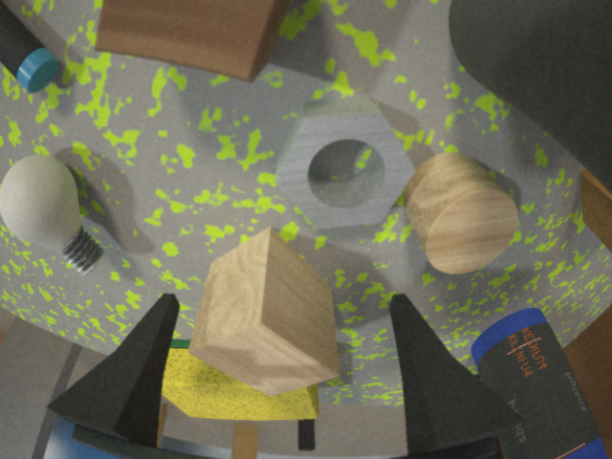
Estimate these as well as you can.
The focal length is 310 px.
Determine which is closer to the fingertips between the bottle and the nut.
=> nut
Looking at the image, does the bulb sit to the right of the end effector?
=> No.
Looking at the fingertips, which is closer: the block seen at (267, 318) or the cylinder?
=> block
The sponge seen at (228, 393), left or right of the fingertips, and how much? [cm] Leave out the unit. Positive means left.
=> 3.7
aligned with point (326, 290) within 4 cm?
=> Yes.
Is it point (90, 204) or point (5, 120) that's closer to the gripper fingers?
=> point (90, 204)
Give the along-axis distance from the fingertip plane to point (326, 290). [cm] Leave out the unit.
=> 2.3
